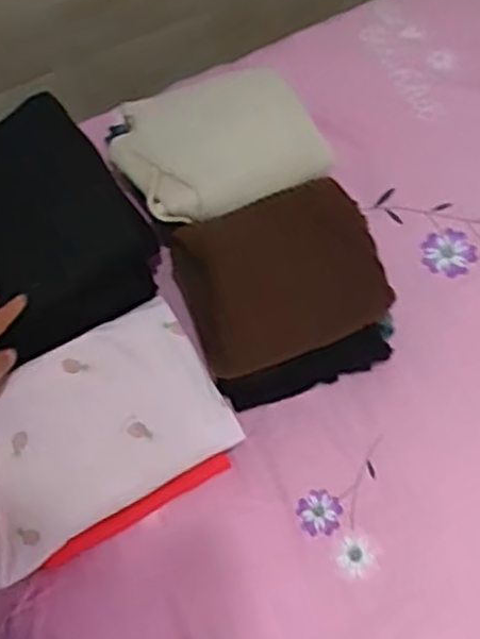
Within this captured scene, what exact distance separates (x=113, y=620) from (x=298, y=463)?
9.17 inches

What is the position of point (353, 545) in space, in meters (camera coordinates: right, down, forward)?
(0.115, 0.227, 0.741)

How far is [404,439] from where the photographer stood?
2.531 feet

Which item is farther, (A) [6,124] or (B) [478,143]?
(B) [478,143]

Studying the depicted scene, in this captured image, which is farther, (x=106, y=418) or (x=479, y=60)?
(x=479, y=60)

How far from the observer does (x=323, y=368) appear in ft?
2.639

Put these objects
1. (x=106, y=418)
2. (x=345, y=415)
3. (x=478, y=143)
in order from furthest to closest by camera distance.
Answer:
1. (x=478, y=143)
2. (x=345, y=415)
3. (x=106, y=418)

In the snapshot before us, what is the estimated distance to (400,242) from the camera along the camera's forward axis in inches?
33.17

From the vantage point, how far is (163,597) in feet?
2.405

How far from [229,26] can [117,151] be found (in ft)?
1.900

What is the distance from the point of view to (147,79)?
1382 mm

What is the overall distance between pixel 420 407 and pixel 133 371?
0.304 meters

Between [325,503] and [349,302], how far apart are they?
0.689ft

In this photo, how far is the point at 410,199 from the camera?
2.824ft

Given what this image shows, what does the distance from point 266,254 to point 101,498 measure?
280 mm

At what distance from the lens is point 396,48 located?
905 millimetres

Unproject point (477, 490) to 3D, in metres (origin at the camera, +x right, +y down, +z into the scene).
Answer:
(0.241, 0.173, 0.739)

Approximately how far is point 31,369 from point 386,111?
51.8 centimetres

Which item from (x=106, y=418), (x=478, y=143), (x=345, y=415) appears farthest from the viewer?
(x=478, y=143)

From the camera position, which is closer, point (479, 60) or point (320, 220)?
point (320, 220)

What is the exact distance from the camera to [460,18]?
0.915 meters

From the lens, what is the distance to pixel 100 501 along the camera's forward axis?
703 mm

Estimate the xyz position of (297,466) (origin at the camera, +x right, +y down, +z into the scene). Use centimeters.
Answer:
(6.1, 15.3, 77.3)
